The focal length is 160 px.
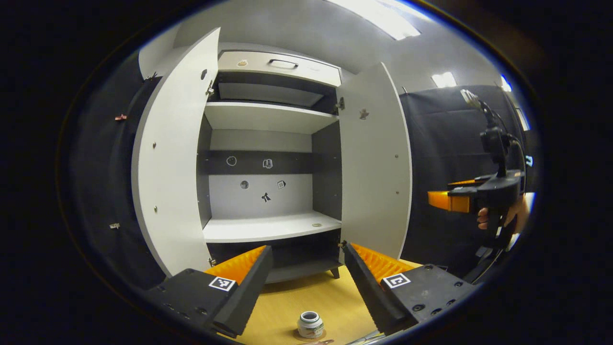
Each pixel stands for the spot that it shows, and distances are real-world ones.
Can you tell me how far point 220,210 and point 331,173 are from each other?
51.8 centimetres

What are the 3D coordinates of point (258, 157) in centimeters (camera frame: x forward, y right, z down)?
(66.8, -21.5, -8.8)

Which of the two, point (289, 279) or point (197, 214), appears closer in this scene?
point (197, 214)

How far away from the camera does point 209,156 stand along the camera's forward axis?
1.837 ft

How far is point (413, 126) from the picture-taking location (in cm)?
95.6

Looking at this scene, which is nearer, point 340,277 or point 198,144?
point 198,144

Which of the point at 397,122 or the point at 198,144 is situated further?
the point at 198,144

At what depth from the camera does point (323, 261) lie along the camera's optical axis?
1.746 ft

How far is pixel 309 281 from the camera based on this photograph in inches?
20.74

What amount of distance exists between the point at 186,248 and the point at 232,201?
437mm

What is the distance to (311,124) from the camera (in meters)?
0.631

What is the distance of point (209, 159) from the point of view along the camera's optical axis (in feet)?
1.832

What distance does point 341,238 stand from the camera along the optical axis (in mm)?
502

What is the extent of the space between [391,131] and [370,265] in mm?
359

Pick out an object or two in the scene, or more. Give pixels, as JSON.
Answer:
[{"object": "round coaster", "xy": [320, 335]}, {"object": "yellow desk", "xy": [326, 297]}]

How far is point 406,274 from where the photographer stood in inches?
2.44

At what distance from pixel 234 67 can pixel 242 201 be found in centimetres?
62.8

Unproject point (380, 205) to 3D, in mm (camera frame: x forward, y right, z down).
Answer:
(369, 199, 92)
